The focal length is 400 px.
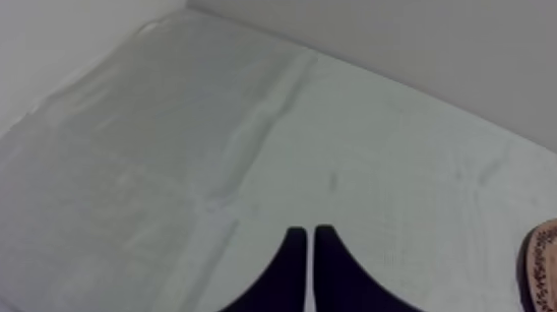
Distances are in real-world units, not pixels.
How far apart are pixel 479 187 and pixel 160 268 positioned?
37.4 cm

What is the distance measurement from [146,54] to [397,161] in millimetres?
364

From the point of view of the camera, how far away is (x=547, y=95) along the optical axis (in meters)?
0.511

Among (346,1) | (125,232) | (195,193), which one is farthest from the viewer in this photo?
(346,1)

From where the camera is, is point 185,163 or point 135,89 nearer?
point 185,163

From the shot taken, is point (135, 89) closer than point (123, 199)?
No

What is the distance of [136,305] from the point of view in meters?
0.267

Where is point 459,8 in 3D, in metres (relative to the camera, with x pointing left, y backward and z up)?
(-0.262, -0.498, 0.214)

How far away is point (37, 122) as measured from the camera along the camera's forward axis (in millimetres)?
386

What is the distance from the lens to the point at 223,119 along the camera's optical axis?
1.457ft

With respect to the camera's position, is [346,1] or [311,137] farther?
[346,1]

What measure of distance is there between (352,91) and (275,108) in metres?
0.127

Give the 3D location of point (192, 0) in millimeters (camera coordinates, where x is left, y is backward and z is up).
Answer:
(153, -640, 271)

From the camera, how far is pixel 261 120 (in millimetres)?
454

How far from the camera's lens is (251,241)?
0.329m

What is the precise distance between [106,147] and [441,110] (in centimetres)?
46.5

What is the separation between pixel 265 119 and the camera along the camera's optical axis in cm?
45.8

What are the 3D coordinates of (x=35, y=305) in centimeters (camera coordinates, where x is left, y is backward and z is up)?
(18.9, -24.5, -11.5)

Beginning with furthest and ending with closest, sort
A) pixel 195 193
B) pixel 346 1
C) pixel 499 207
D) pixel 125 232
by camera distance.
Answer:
pixel 346 1
pixel 499 207
pixel 195 193
pixel 125 232

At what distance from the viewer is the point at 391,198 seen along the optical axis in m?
0.400

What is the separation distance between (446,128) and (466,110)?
3.36 inches

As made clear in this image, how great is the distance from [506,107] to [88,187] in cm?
59.2

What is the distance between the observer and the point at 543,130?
1.779ft
